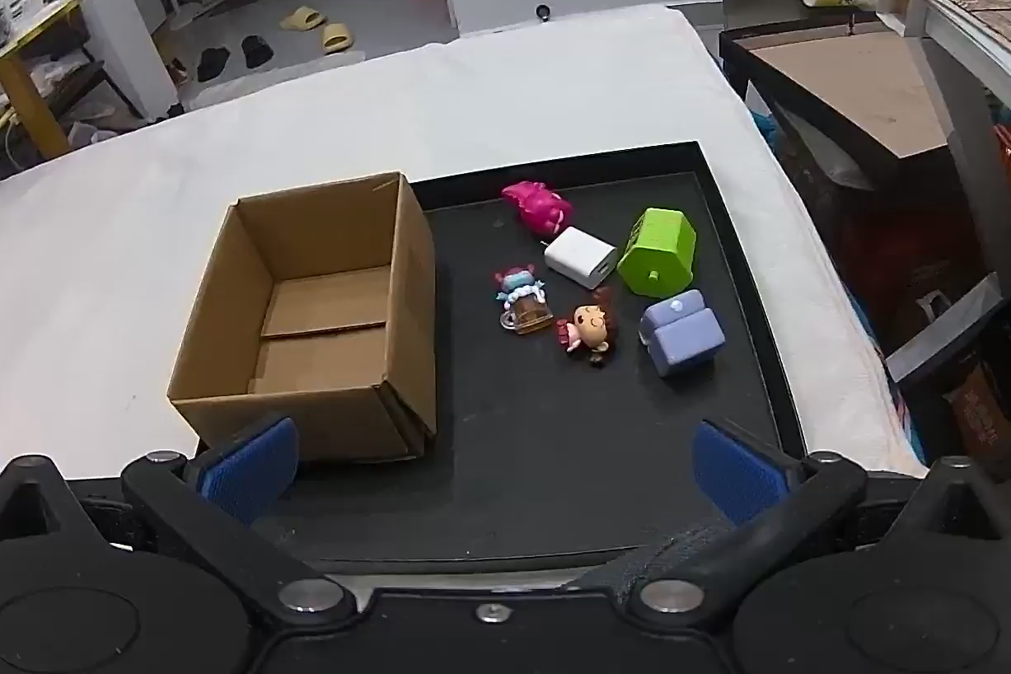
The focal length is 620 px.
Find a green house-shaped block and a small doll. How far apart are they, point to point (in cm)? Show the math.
Green house-shaped block: at (656, 264), depth ~ 43.6 cm
Small doll: at (523, 301), depth ~ 46.1 cm
Difference across the image ~ 9.9 cm
Depth difference = 46.1 - 43.6 = 2.5 cm
Distance = sqrt(difference across the image**2 + depth difference**2) = sqrt(9.9**2 + 2.5**2) = 10.2 cm
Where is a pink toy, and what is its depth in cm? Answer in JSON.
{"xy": [546, 212], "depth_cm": 50.4}
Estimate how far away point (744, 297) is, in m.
0.433
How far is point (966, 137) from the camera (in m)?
0.382
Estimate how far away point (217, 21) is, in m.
2.715
